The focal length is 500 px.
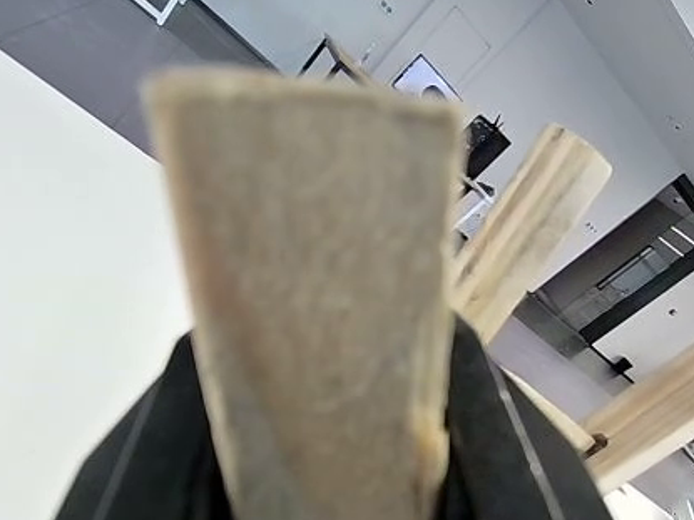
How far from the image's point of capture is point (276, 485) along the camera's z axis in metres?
0.056

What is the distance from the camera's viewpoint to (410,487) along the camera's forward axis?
5.7 cm

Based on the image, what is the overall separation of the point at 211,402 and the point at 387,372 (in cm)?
2.0

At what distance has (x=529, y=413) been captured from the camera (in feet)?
0.202

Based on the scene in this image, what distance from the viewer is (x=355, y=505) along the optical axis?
0.057 metres

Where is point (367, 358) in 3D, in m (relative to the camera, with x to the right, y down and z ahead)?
(0.002, 0.011, 0.055)

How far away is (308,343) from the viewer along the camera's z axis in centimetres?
5.5

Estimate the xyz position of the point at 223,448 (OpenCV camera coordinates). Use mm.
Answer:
(-14, 21, 55)

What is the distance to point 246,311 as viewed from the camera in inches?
2.12

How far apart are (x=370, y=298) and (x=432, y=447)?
0.060 feet

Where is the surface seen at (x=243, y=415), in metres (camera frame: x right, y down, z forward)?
(-0.012, 0.017, 0.054)

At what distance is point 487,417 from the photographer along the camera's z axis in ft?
0.196

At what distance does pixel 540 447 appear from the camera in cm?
5.8

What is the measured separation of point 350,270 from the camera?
0.055m
